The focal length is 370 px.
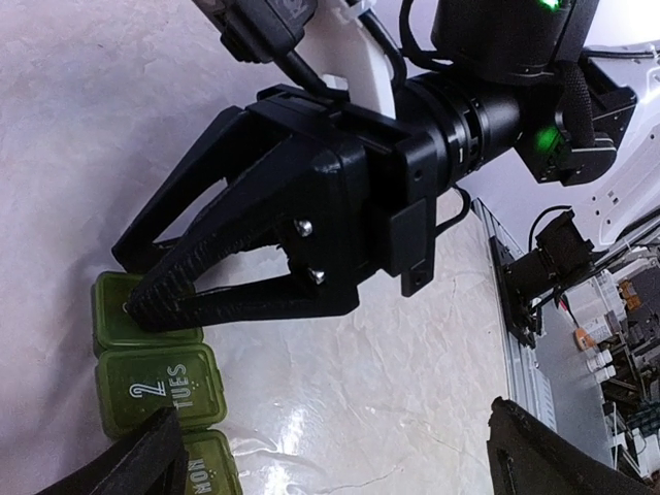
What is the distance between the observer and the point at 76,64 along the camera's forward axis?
176mm

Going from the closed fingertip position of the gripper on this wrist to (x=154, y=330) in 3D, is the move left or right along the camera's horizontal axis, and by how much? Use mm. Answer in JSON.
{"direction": "left", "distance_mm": 59}

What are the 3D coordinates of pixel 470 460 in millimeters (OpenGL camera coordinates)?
(104, -158, -226)

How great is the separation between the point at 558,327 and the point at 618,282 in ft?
2.62

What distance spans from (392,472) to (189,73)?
1.027 feet

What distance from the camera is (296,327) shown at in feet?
0.64

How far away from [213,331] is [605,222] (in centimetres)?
44.6

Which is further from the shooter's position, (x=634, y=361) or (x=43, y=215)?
(x=634, y=361)

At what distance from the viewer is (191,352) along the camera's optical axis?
115 mm

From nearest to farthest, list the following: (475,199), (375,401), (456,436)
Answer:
(375,401)
(456,436)
(475,199)

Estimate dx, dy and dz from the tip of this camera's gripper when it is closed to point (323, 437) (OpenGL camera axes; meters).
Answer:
(-0.005, -0.043, -0.070)

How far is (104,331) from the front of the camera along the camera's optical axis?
0.10 metres

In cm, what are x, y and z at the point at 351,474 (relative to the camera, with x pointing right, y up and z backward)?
(1.0, -11.5, -16.0)

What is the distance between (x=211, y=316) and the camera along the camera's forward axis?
113mm

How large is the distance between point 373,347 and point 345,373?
0.117 ft

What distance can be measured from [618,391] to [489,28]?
380.7cm

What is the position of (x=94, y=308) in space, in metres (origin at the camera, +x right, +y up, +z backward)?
(-0.081, -0.021, -0.105)

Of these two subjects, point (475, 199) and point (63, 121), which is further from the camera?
point (475, 199)

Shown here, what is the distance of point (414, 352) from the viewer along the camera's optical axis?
25.2cm

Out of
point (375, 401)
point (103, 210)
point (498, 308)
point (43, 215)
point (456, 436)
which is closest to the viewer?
point (43, 215)

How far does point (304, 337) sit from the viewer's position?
0.19 metres

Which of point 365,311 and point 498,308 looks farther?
point 498,308

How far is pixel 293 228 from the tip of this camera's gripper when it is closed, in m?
0.06

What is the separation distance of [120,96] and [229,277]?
13.9 centimetres

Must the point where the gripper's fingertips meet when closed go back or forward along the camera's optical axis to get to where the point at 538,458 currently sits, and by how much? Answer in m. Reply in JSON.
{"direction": "back", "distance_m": 0.030}

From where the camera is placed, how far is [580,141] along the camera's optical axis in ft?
0.49

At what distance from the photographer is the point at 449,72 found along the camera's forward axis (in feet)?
0.50
